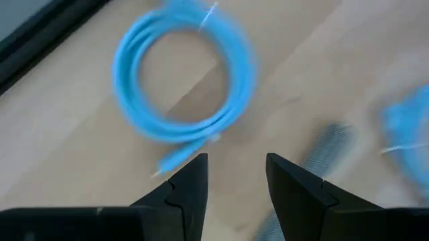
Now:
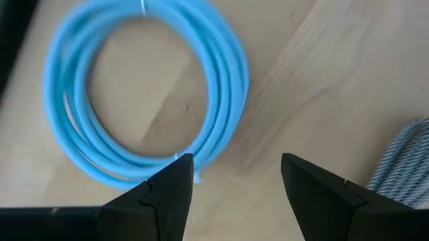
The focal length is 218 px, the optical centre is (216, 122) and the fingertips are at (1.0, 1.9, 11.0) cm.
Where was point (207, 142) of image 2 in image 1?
[221, 120]
